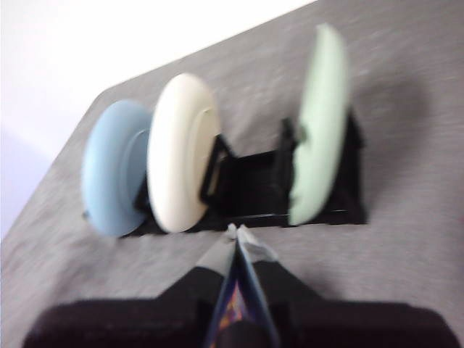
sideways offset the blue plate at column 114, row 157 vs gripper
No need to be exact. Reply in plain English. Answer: Seen from the wrist camera, the blue plate at column 114, row 157 is offset from the fingertips by 0.15 m left.
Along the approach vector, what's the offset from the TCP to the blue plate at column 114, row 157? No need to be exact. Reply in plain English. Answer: Depth-wise, along the approach, the blue plate at column 114, row 157 lies in front of the fingers by 0.28 m.
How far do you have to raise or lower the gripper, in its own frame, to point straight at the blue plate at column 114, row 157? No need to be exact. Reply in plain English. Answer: The up/down move of the end effector in its own frame that lines it up with the blue plate at column 114, row 157 is 0.06 m down.
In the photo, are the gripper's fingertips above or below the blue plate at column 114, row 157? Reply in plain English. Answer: In the photo, the gripper's fingertips are below the blue plate at column 114, row 157.
